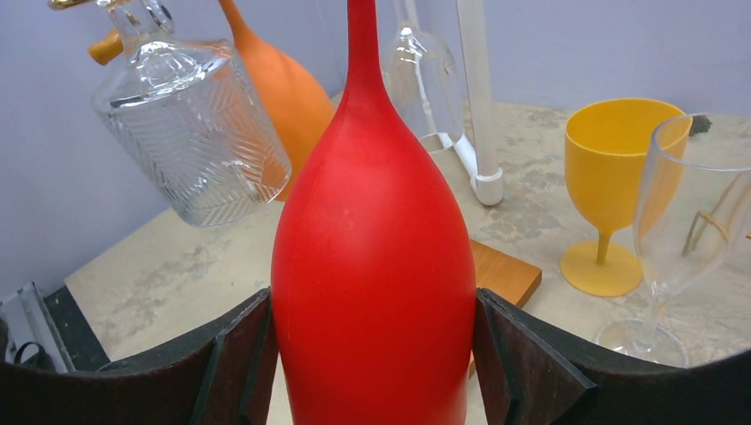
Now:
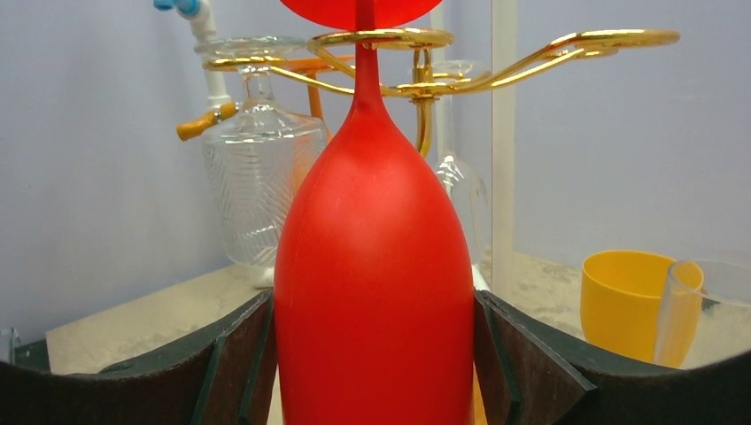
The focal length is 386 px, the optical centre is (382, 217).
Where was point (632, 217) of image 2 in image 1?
[623, 43]
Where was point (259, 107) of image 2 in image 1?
[148, 47]
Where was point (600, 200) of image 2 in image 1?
[588, 29]
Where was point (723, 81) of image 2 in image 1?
out of view
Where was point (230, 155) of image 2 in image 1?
[135, 120]
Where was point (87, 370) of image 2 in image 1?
[114, 308]
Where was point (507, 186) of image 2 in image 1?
[479, 44]
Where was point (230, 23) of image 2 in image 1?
out of view
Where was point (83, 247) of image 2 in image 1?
[59, 195]
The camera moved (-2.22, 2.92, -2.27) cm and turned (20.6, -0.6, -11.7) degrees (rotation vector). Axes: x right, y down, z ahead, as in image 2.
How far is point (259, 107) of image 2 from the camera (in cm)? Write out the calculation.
Same point in image 1: (148, 47)
Lens distortion: small
Corrected for the turn = (148, 47) rotated by (-20.6, 0.6, 11.7) degrees = (198, 158)
Shift in x = 198 - 259 = -61 px
Pixels from centre = 198 - 382 = -184 px
Depth = (focal length * move right - pixels from centre * move ahead) / shift = (386 * (-2.22) - (-184) * (-2.27)) / (-61) = (-856.92 - 417.68) / (-61) = -1274.6 / (-61) = 20.9 cm
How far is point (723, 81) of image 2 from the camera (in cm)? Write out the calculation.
Same point in image 1: out of view, so can't triangulate
Estimated depth ≈ 47.4 cm
